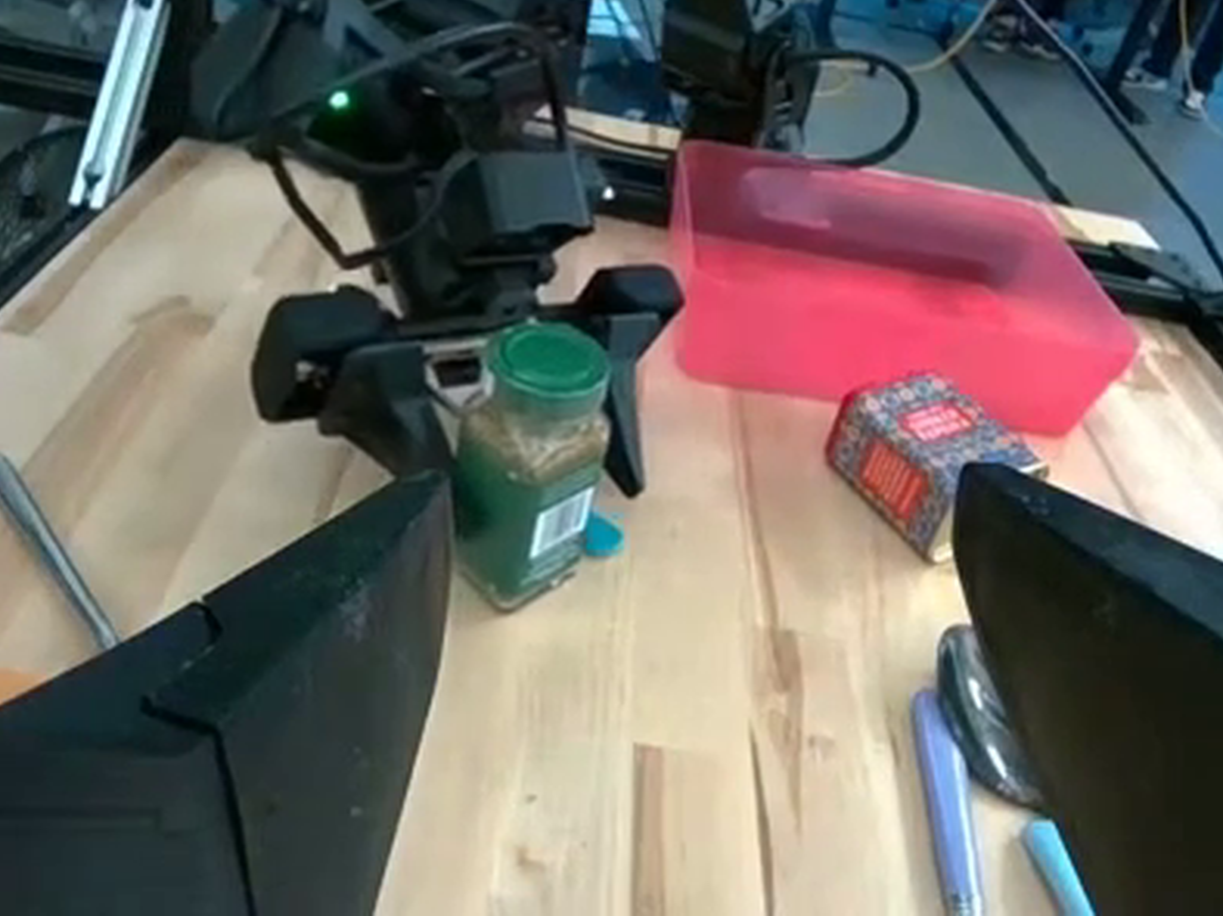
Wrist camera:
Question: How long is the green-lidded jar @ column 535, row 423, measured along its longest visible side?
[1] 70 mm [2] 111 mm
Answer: 2

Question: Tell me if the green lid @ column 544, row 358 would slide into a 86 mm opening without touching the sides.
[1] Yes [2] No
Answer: 1

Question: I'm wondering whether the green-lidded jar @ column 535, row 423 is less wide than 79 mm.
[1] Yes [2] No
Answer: 1

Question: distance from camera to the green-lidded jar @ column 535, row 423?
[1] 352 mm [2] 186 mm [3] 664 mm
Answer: 1

